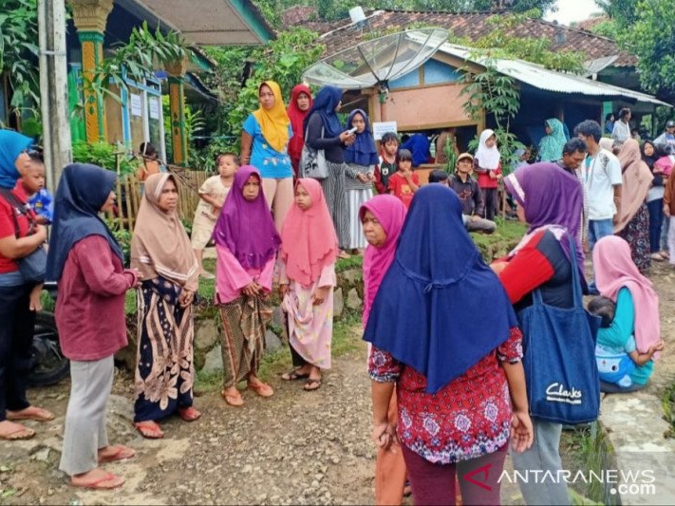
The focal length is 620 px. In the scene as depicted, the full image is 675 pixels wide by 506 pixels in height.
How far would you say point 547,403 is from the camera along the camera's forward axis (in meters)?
2.48

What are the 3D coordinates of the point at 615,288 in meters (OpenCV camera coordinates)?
(1.78, 0.22, 4.00)

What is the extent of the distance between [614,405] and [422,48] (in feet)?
24.8

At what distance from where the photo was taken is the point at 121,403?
420 cm

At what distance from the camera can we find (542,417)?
250 cm

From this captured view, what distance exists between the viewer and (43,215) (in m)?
4.25

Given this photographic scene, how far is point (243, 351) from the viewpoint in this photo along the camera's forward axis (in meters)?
4.43

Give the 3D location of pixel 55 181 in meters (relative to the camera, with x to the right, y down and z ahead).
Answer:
(-2.05, -0.52, 4.46)

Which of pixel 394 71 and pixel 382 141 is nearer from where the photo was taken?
pixel 382 141

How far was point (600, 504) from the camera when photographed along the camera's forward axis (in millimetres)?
2773

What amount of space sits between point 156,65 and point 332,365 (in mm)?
6334

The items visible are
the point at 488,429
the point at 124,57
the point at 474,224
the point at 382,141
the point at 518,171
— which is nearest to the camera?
the point at 488,429

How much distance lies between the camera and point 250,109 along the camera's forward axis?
11994 mm

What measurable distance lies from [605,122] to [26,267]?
46.8 feet

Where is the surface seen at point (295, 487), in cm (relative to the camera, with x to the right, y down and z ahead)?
(-23, 127, 335)

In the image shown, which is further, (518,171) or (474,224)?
(474,224)

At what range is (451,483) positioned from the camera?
219 centimetres

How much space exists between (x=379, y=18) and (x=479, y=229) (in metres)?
16.4

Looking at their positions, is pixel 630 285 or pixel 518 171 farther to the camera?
pixel 630 285

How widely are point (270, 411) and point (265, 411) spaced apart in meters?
0.03

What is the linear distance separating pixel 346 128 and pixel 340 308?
2142 mm

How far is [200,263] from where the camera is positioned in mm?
5119

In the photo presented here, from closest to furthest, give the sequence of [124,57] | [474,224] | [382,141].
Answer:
[474,224]
[124,57]
[382,141]
